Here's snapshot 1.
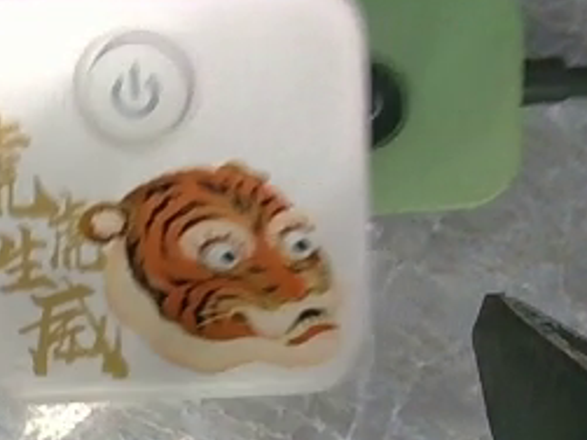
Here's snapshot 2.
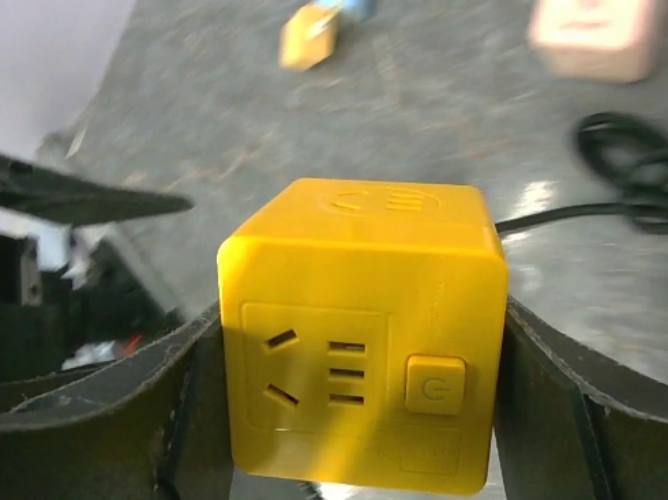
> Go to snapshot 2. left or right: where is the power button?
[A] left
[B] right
[B] right
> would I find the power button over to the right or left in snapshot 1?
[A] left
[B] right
[A] left
